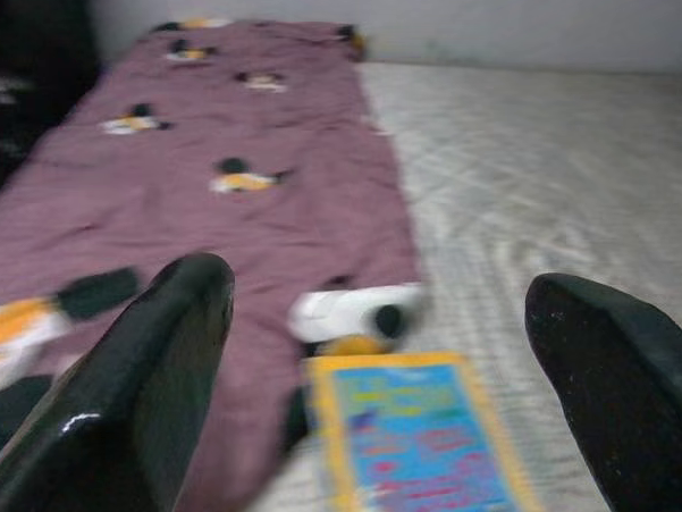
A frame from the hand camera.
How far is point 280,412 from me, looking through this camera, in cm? 39.4 centimetres
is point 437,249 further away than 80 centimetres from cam no
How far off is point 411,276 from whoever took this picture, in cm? 54.7 centimetres
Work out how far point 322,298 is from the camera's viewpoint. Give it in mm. 482 millimetres
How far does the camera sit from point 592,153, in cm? 93.7 centimetres
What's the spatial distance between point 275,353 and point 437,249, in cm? 30.6 centimetres
